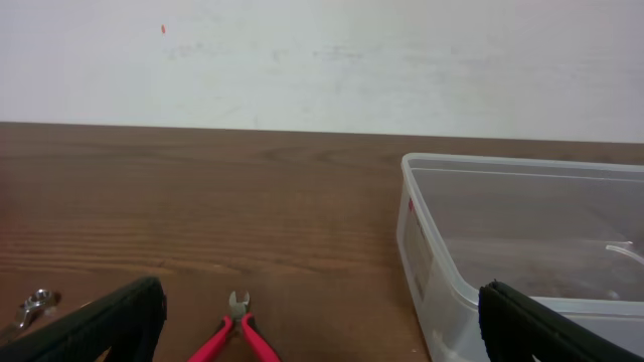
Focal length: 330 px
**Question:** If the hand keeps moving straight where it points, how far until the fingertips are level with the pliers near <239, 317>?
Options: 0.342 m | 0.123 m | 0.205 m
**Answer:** 0.123 m

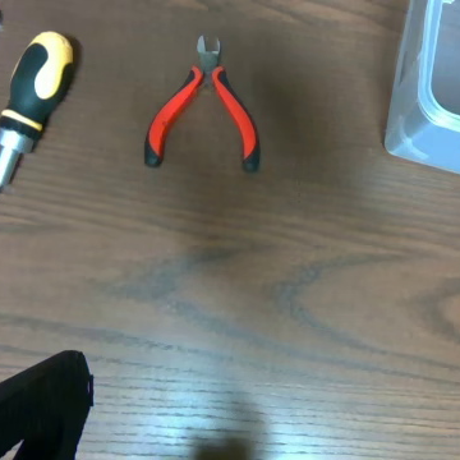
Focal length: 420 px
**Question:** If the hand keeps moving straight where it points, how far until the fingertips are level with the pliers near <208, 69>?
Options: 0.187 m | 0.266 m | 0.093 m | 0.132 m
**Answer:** 0.266 m

